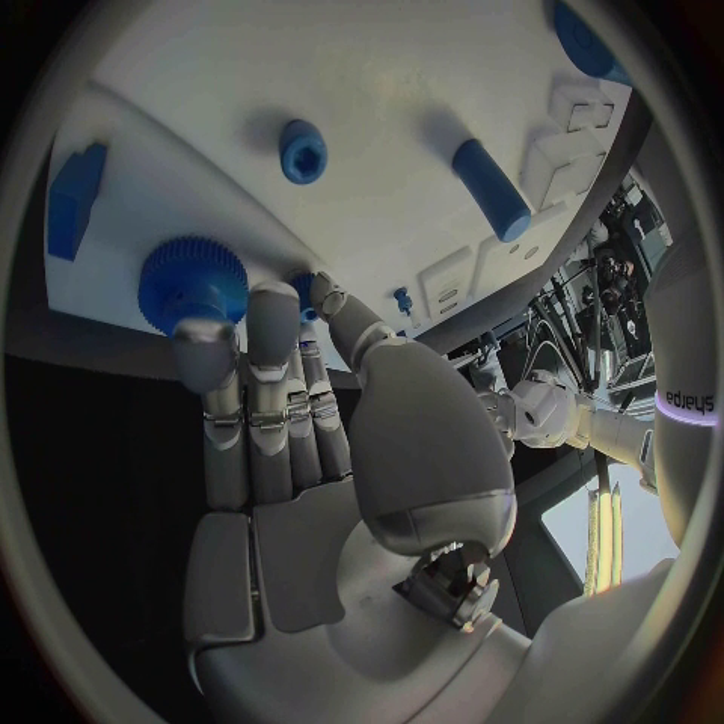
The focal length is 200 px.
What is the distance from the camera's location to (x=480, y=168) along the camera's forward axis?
5.8 cm

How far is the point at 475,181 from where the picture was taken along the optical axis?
0.062m

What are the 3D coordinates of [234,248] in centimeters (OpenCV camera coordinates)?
(-6.0, -4.5, 8.4)

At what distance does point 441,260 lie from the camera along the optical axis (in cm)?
16.0

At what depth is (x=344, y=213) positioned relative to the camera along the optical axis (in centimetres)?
8.2

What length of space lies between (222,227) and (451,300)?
0.237m

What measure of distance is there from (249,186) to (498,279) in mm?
290

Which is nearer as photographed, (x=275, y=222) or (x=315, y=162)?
(x=315, y=162)

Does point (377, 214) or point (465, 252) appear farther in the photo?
point (465, 252)

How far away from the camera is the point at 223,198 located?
0.201ft

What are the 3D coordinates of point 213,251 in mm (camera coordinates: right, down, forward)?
(-65, -40, 74)

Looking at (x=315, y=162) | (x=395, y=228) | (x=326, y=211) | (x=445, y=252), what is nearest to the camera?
(x=315, y=162)

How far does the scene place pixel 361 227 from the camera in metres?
0.093

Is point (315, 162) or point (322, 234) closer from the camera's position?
point (315, 162)

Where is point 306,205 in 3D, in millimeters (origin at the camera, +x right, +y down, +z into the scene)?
(-20, -50, 71)

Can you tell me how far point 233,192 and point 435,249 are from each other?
0.141 m

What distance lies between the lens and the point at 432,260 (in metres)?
0.156

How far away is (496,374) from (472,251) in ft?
5.752

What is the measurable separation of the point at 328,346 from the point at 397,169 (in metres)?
0.172

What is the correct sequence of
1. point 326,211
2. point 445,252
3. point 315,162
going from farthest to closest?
point 445,252 > point 326,211 > point 315,162

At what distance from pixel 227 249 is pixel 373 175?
0.072 m

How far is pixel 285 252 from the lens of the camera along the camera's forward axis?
10.1 centimetres

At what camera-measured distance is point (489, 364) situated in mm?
1507
